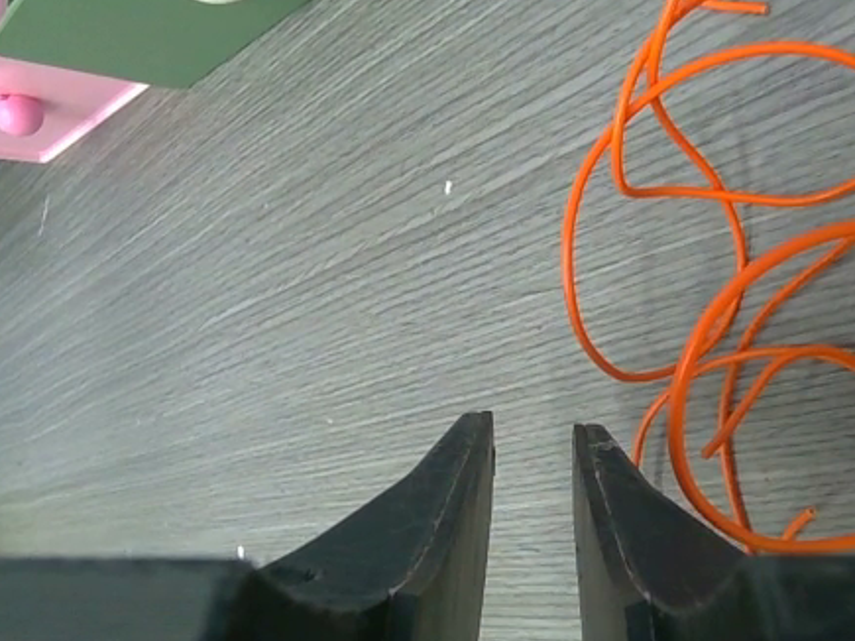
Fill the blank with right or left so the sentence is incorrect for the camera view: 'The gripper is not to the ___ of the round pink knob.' Right.
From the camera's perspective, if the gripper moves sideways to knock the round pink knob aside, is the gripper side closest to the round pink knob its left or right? Left.
